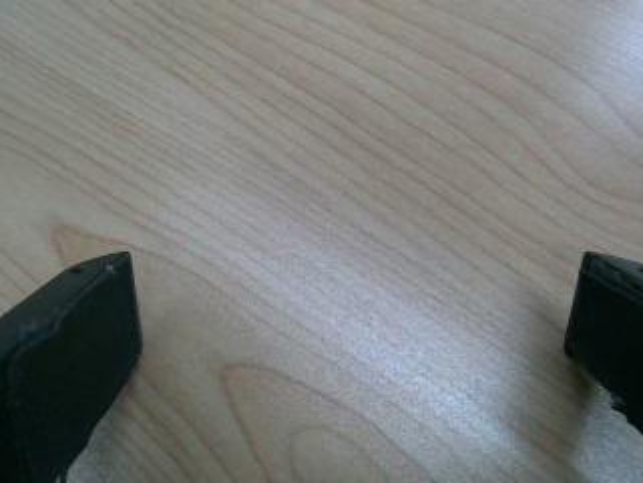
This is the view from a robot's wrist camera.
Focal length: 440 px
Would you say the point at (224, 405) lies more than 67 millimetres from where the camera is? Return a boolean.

true

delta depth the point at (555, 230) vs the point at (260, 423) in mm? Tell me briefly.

Looks like 21 millimetres.

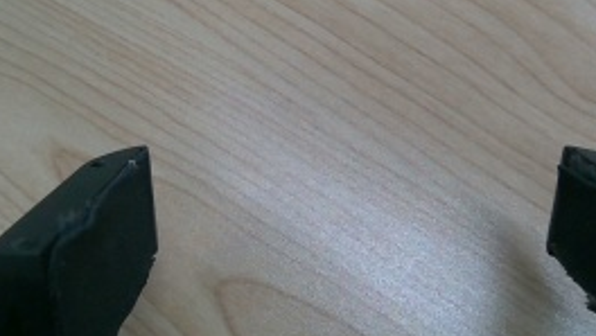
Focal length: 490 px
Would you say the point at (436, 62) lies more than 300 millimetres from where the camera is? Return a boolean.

false

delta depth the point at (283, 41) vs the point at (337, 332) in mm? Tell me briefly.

Looks like 35 millimetres.

